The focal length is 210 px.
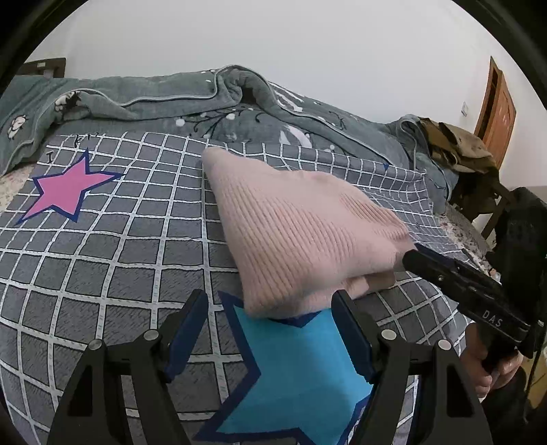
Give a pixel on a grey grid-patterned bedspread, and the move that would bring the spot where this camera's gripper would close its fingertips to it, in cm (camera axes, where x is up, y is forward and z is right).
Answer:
(113, 246), offset (2.7, 2.4, -14.4)

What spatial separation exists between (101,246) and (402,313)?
0.31 metres

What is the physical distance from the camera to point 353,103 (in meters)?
0.74

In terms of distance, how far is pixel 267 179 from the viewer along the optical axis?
0.709ft

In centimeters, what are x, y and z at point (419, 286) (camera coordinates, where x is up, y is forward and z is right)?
(-6.5, 22.7, 20.0)

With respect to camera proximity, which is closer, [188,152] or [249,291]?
[249,291]

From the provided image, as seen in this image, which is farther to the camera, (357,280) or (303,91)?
(303,91)

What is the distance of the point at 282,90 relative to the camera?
0.52 meters

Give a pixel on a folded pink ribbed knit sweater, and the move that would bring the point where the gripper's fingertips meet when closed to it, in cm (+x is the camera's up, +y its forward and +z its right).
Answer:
(301, 236), offset (3.6, 1.5, 2.2)

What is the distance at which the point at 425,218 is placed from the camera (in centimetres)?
49.1

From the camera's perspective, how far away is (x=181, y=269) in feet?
0.54

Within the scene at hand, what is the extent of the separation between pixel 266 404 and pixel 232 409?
2.1 centimetres

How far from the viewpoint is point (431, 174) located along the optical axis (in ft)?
1.79

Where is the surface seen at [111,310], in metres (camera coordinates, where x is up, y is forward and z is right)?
(-0.051, 0.111, -0.113)

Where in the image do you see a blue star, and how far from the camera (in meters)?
(297, 370), 0.123 meters

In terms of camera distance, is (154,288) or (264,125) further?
(264,125)

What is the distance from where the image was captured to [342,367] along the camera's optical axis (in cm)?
13.1

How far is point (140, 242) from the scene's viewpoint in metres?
0.17

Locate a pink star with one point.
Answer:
(65,192)

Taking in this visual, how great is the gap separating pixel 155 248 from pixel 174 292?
54 mm

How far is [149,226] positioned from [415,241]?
1.413 feet
